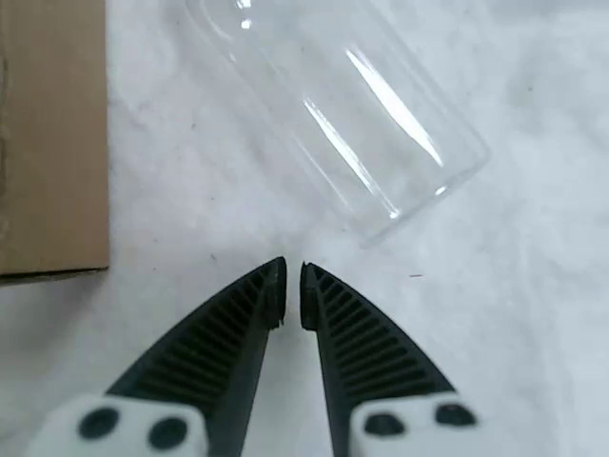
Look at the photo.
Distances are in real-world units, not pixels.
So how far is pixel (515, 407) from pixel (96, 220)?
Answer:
roughly 6.5 inches
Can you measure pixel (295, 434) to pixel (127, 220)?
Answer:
Straight line: 4.0 inches.
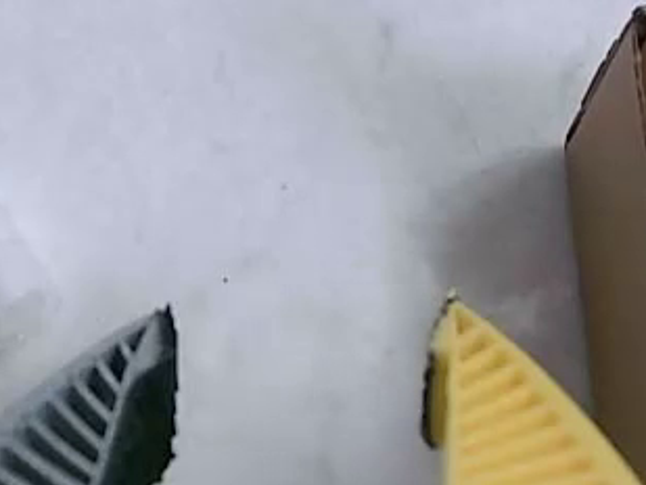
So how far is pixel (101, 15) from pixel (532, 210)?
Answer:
roughly 4.3 inches
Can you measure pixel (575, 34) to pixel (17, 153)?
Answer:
Straight line: 5.3 inches.
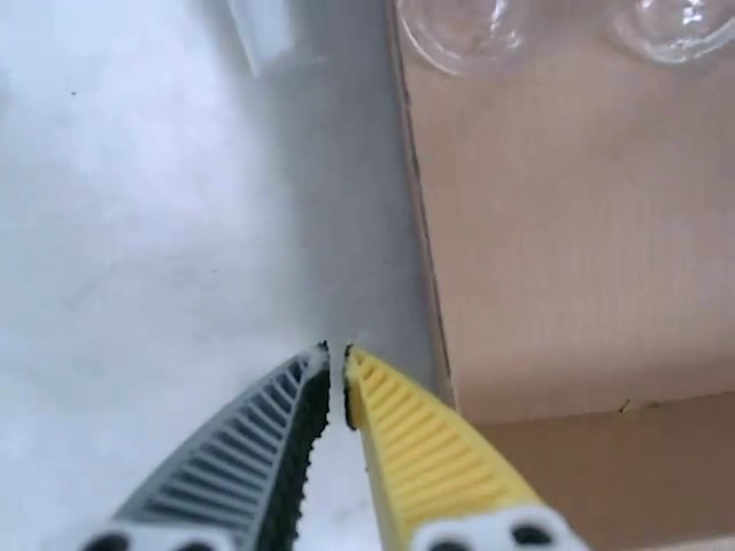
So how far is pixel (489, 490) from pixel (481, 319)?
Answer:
roughly 2.7 inches
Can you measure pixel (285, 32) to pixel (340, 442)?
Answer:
Straight line: 4.5 inches.
